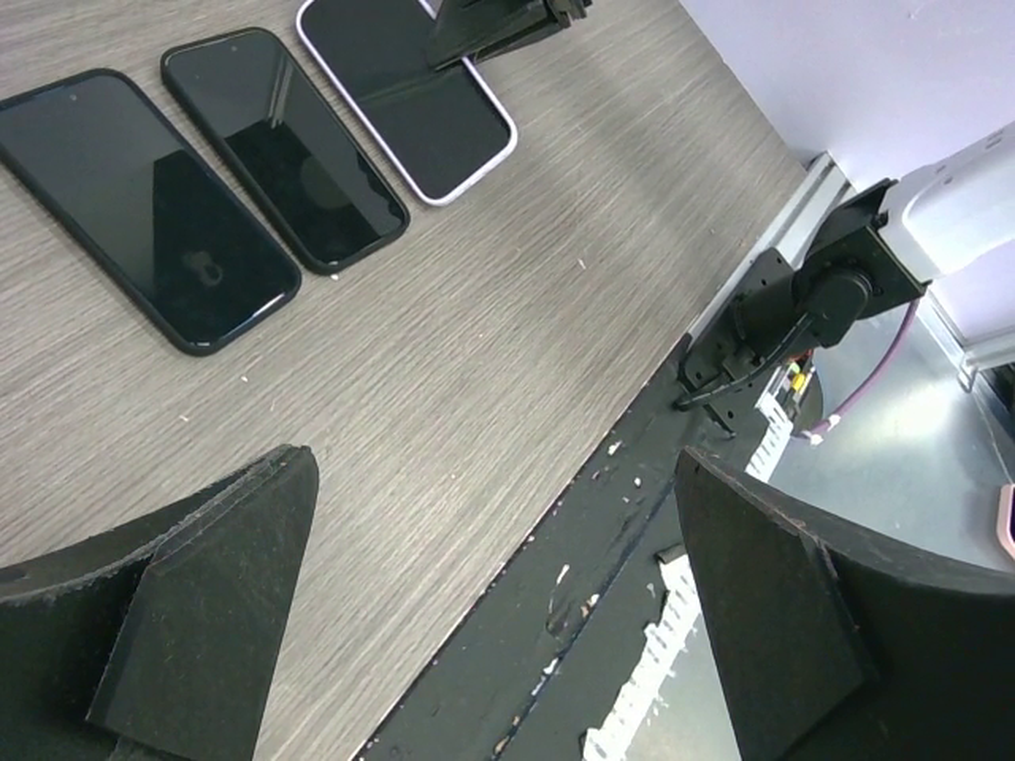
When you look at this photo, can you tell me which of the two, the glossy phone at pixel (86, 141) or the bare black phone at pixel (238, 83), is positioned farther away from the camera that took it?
bare black phone

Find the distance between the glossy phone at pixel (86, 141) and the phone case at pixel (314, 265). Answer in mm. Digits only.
121

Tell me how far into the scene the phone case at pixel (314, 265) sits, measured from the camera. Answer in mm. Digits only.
346

